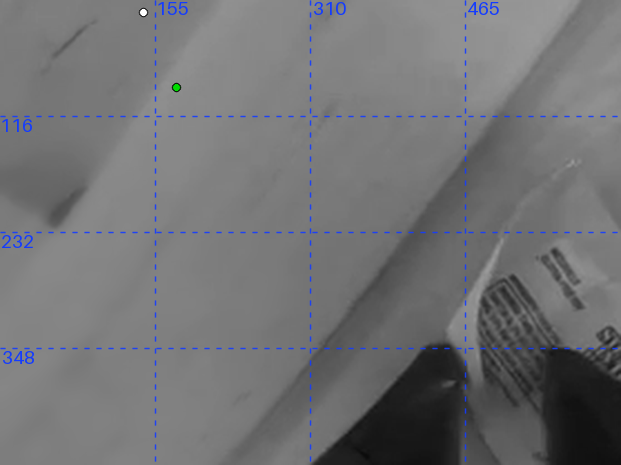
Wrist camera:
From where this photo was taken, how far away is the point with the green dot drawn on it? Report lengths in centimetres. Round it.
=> 9 cm
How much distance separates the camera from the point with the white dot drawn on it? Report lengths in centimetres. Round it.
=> 9 cm
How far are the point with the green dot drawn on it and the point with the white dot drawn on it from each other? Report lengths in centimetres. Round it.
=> 1 cm
